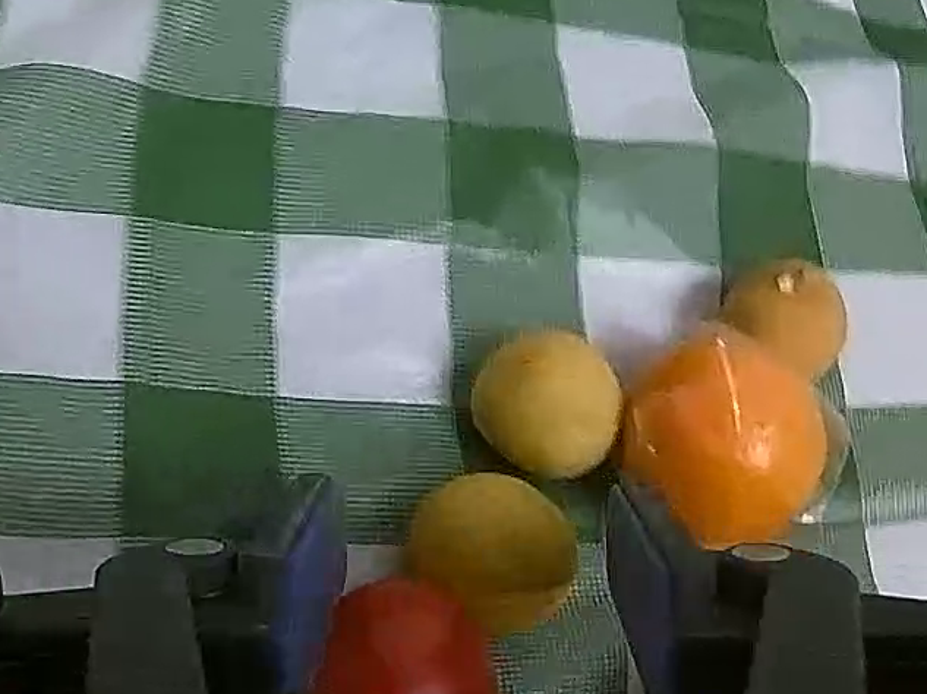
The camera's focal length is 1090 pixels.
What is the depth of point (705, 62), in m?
0.26
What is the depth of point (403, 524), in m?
0.18
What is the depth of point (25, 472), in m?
0.16
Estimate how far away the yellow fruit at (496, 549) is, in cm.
18.1
